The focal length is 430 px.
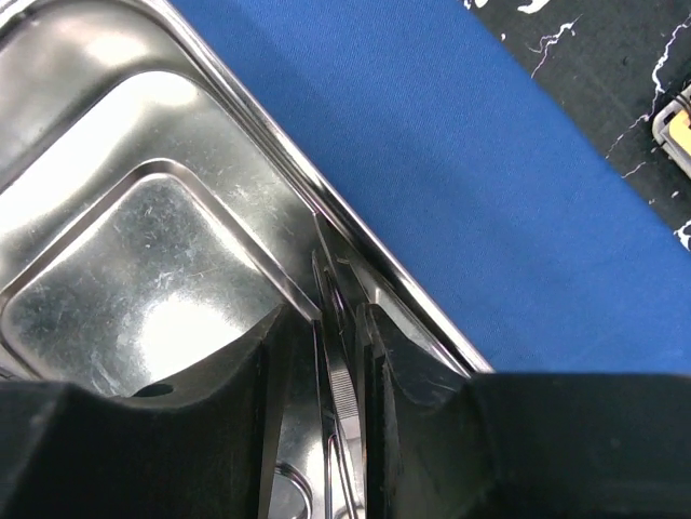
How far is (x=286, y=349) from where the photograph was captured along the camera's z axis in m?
0.129

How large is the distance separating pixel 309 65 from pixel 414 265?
0.078m

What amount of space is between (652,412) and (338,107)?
0.135 meters

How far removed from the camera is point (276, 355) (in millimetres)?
108

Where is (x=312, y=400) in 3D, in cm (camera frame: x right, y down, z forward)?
(-1.2, 5.1, 15.7)

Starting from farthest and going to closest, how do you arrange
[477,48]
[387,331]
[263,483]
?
[477,48]
[387,331]
[263,483]

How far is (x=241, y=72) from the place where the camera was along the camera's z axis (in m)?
0.144

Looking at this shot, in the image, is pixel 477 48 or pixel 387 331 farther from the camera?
pixel 477 48

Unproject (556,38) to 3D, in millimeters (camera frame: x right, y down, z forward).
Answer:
(77, -82, 153)

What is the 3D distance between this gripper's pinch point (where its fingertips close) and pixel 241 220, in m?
0.043

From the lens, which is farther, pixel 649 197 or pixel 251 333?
pixel 649 197

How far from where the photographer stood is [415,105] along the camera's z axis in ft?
0.483

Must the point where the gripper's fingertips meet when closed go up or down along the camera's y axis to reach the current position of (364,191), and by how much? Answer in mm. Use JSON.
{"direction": "up", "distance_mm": 42}

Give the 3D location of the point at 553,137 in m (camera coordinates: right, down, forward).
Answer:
(0.074, -0.045, 0.150)

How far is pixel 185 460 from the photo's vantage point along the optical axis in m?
0.053

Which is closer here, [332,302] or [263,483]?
[263,483]

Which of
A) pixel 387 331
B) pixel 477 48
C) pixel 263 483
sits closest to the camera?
pixel 263 483

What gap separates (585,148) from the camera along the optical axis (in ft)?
0.494

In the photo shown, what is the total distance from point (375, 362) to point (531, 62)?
5.10 inches

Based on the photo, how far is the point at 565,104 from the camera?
0.156 m

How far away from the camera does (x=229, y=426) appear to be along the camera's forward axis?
0.208 feet

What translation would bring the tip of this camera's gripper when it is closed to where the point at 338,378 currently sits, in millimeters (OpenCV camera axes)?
(5, 24, 3)

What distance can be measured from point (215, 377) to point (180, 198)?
8.8 centimetres

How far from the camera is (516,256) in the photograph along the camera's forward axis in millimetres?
154

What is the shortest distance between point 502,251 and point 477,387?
0.429ft

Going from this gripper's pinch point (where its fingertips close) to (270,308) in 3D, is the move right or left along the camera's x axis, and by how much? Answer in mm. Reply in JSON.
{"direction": "left", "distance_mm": 20}

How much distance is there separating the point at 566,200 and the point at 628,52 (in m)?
0.060
